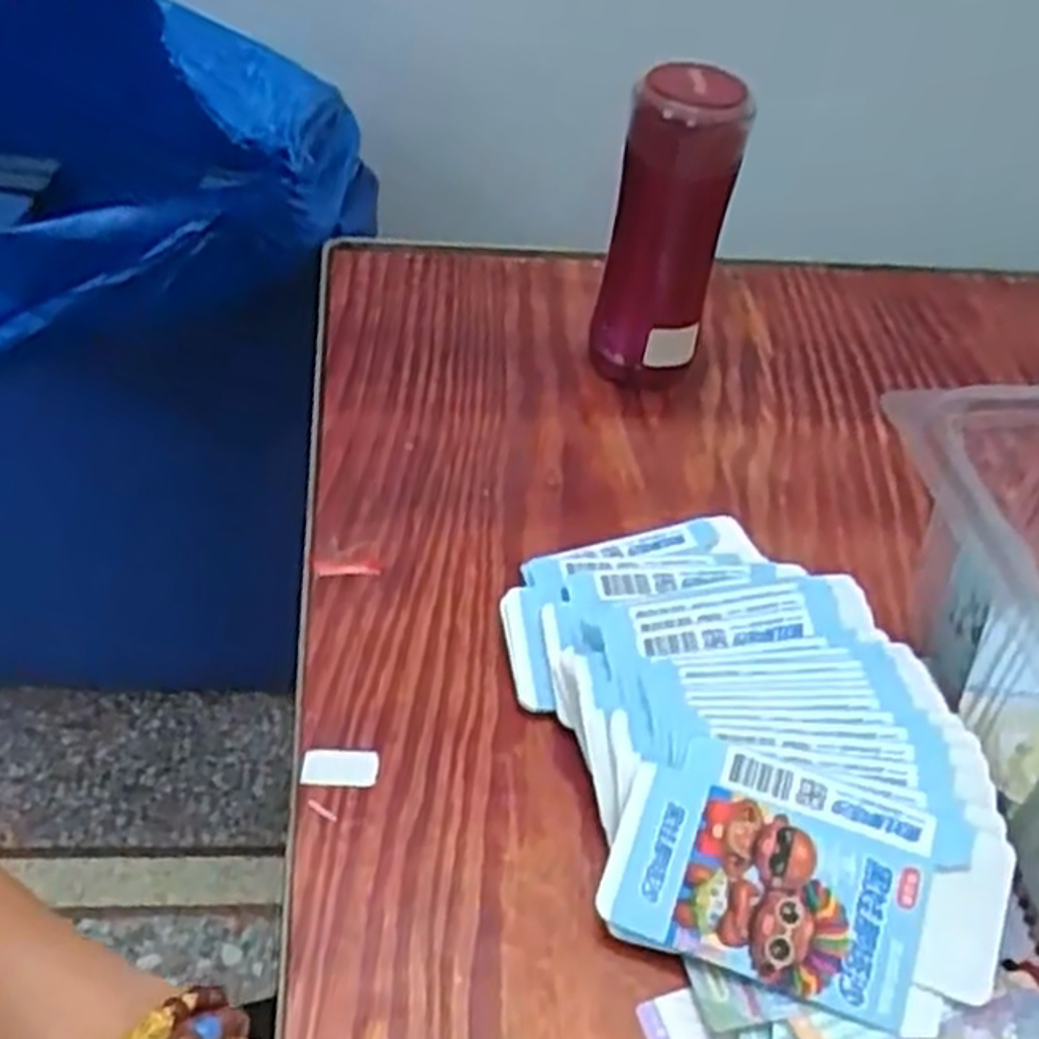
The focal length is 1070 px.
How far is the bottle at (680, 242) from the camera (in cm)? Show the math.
Endpoints: (701, 63), (642, 384)
Actual size ≈ 19.5 cm
Apparent size = √((701 − 642)² + (384 − 63)²) = 326 px
Distance from the camera = focal length × actual size ÷ apparent size = 1070 × 19.5 ÷ 326 = 64.0 cm
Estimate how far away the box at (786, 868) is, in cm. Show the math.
Endpoints: (619, 823), (921, 930)
Actual size ≈ 12.7 cm
Apparent size = √((921 − 619)² + (930 − 823)²) = 320 px
Distance from the camera = focal length × actual size ÷ apparent size = 1070 × 12.7 ÷ 320 = 42.5 cm
